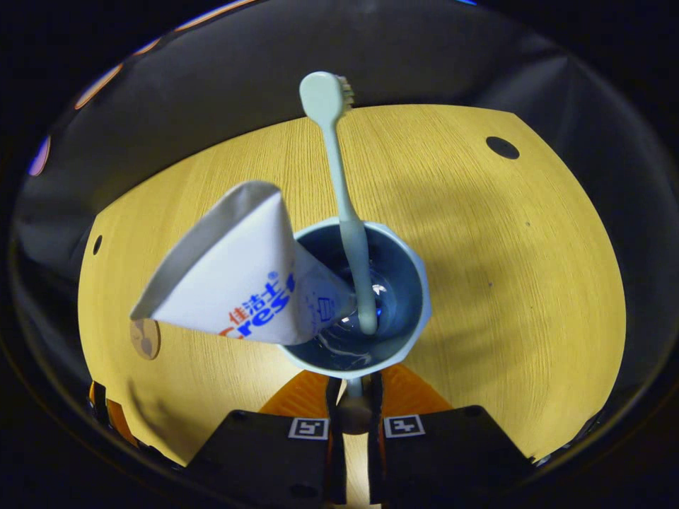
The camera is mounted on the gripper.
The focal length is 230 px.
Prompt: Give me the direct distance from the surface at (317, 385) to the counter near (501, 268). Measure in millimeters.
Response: 197

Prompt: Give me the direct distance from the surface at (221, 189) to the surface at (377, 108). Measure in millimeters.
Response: 286

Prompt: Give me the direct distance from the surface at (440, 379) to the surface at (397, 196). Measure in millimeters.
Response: 206

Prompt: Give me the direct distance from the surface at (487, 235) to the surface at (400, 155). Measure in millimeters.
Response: 149

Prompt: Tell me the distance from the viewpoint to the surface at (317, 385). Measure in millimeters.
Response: 95

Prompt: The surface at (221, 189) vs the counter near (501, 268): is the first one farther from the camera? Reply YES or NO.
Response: YES

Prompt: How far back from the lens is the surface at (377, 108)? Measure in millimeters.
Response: 304

